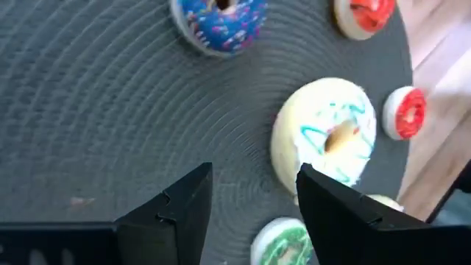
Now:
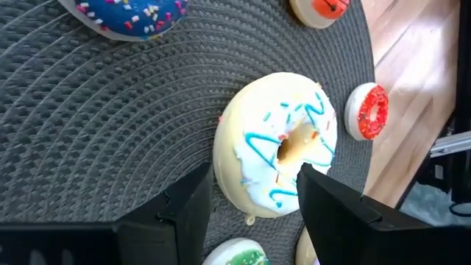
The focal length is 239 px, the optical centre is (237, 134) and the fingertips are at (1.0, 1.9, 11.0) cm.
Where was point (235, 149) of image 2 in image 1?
[291, 139]
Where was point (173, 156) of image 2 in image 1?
[240, 144]
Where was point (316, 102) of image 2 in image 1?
[358, 103]
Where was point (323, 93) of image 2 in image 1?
[365, 95]
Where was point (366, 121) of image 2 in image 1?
[403, 122]
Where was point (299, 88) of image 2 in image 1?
[344, 91]
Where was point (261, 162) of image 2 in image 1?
[313, 151]
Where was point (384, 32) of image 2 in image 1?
[425, 37]
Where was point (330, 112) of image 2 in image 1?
[371, 111]
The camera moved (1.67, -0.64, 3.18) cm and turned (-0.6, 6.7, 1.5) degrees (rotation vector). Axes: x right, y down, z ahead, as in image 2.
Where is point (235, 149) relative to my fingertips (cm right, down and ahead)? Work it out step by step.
Match in image 1: (291, 139)
Lens distortion: small
Corrected for the turn = (291, 139) rotated by (0.6, -6.7, -1.5) degrees = (262, 135)
Disparity in x = 262 − 235 = 27 px
Pixels from centre = 262 − 237 = 25 px
Depth = (focal length × move right − pixels from centre × move ahead) / disparity = (239 × 1.67 − 25 × 3.18) / 27 = (399.13 − 79.5) / 27 = 319.63 / 27 = 11.8 cm
Right of the camera = (x − centre x) × depth / focal length = (235 − 237) × 11.8 / 239 = -0.1 cm
Down from the camera = (y − centre y) × depth / focal length = (149 − 134) × 11.8 / 239 = 0.7 cm
From the fingertips = (right, down, depth) − fingertips = (-0.1, 0.7, 11.8) − (1.0, 1.9, 11.0) = (-1.1, -1.2, 0.8) cm
Would the fingertips close on that exact spot? maybe
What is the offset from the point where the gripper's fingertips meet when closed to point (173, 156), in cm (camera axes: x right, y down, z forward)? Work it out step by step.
Match in image 1: (240, 144)
Lens distortion: small
Corrected for the turn = (240, 144) rotated by (0.6, -6.7, -1.5) degrees = (212, 142)
Disparity in x = 212 − 173 = 39 px
Pixels from centre = 212 − 237 = -25 px
Depth = (focal length × move right − pixels from centre × move ahead) / disparity = (239 × 1.67 − (-25) × 3.18) / 39 = (399.13 − (-79.5)) / 39 = 478.63 / 39 = 12.3 cm
Right of the camera = (x − centre x) × depth / focal length = (173 − 237) × 12.3 / 239 = -3.3 cm
Down from the camera = (y − centre y) × depth / focal length = (156 − 134) × 12.3 / 239 = 1.1 cm
From the fingertips = (right, down, depth) − fingertips = (-3.3, 1.1, 12.3) − (1.0, 1.9, 11.0) = (-4.3, -0.8, 1.3) cm
Would the fingertips close on that exact spot? no
